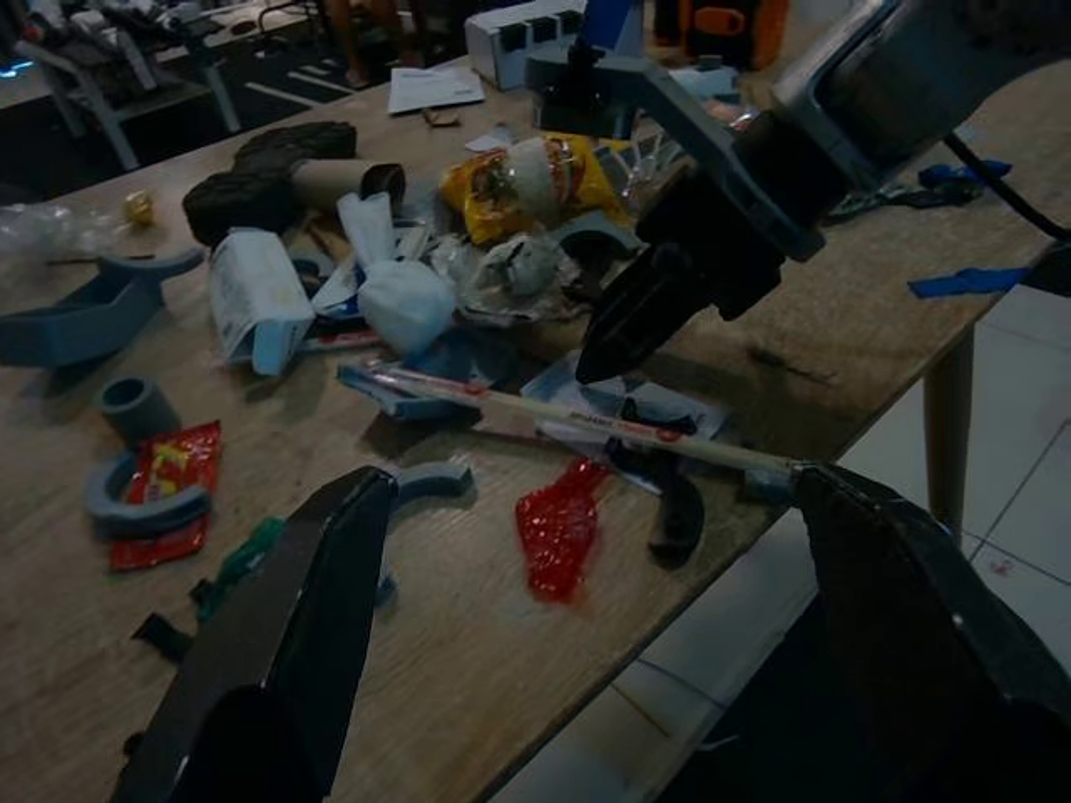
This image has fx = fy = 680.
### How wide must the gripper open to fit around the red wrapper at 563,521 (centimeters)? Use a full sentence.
The span of the red wrapper at 563,521 from edge to edge is 3.3 centimetres.

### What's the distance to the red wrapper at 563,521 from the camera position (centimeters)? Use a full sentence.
In this image, the depth of the red wrapper at 563,521 is roughly 27.2 centimetres.

